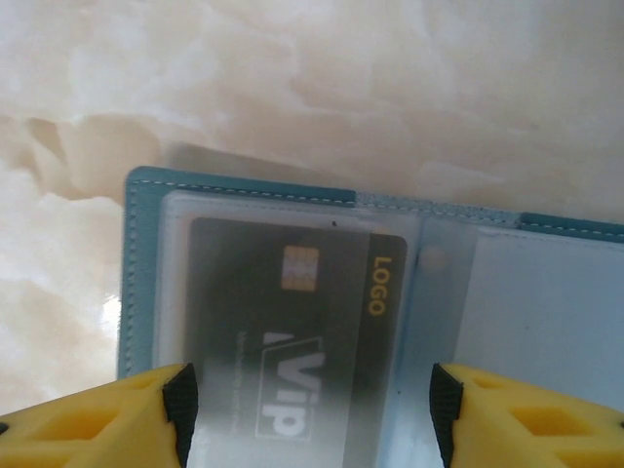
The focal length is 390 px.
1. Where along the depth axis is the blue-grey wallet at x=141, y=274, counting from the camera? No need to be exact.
10 cm
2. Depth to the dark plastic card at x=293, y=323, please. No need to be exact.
10 cm
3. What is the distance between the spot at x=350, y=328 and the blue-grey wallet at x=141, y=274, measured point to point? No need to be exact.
6 cm
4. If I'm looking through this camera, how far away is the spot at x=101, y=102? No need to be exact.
11 cm
